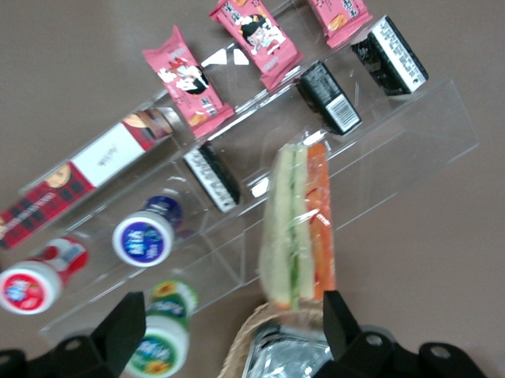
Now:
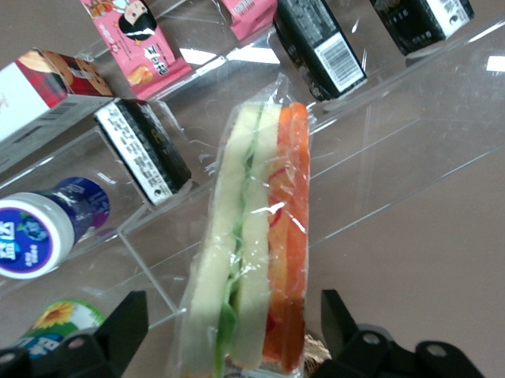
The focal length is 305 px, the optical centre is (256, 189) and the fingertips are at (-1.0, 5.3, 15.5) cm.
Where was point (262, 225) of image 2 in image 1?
[305, 224]
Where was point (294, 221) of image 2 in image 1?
[324, 220]
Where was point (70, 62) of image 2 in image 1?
[150, 114]
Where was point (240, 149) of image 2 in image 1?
[286, 179]
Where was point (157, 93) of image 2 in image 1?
[211, 132]
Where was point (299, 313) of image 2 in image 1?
[330, 272]
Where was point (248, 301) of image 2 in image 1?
[303, 266]
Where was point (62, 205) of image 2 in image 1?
[165, 218]
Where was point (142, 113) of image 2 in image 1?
[211, 152]
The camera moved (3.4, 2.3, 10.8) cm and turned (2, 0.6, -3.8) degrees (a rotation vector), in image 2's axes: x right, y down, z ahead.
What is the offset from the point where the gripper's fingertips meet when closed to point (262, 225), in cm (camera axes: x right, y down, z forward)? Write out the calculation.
Match in image 1: (305, 224)
Lens distortion: small
Without the rotation = (305, 224) rotated by (-2, -0.6, 3.8) degrees = (299, 238)
Disparity in x = 299 - 262 = 37 px
Pixels from centre = 299 - 256 = 43 px
Depth = (focal length * move right - pixels from centre * move ahead) / disparity = (305 * 3.4 - 43 * 10.8) / 37 = (1037 - 464.4) / 37 = 572.6 / 37 = 15.5 cm
Right of the camera = (x - centre x) * depth / focal length = (262 - 256) * 15.5 / 305 = 0.3 cm
Down from the camera = (y - centre y) * depth / focal length = (225 - 189) * 15.5 / 305 = 1.8 cm
Offset = (right, down, depth) - fingertips = (0.3, 1.8, 15.5) - (-1.0, 5.3, 15.5) = (1.3, -3.5, 0.0) cm
Would the fingertips close on that exact spot? no
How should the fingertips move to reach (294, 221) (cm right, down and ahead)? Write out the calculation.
Match in image 1: (324, 220)
Lens distortion: small, but the parallax is too slight for a reliable depth
Depth: about 15.2 cm
Right of the camera = (x - centre x) * depth / focal length = (294 - 256) * 15.2 / 305 = 1.9 cm
Down from the camera = (y - centre y) * depth / focal length = (221 - 189) * 15.2 / 305 = 1.6 cm
Offset = (right, down, depth) - fingertips = (1.9, 1.6, 15.2) - (-1.0, 5.3, 15.5) = (2.9, -3.7, -0.3) cm
Would the fingertips close on that exact spot? no
